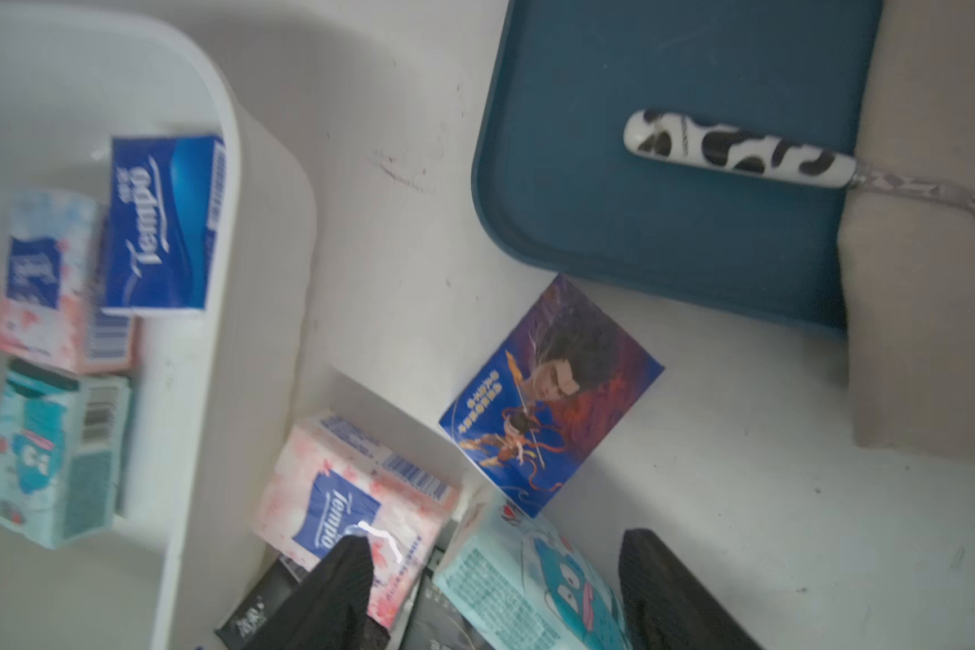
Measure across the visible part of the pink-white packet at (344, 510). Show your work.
Real size ≈ 7.1 cm
Edge pixels: (275, 468), (426, 560)
Size in pixels = sqrt((426 - 275)^2 + (560 - 468)^2) = 177 px
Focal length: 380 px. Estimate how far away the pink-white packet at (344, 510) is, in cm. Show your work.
Distance from the camera = focal length * real size / size in pixels = 380 * 7.1 / 177 = 15.2 cm
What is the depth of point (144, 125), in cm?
17.8
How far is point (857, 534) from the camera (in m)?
0.138
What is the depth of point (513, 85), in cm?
15.4
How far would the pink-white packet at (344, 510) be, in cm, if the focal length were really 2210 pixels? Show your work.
Distance from the camera = focal length * real size / size in pixels = 2210 * 7.1 / 177 = 88.6 cm
